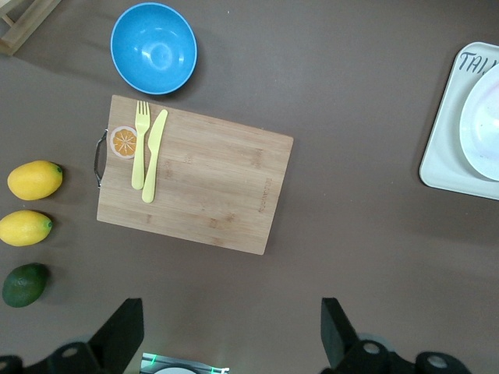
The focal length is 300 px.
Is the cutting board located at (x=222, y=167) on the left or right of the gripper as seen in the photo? left
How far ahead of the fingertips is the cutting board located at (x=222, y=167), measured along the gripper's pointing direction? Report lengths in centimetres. 40.3
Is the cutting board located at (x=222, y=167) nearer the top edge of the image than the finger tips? yes
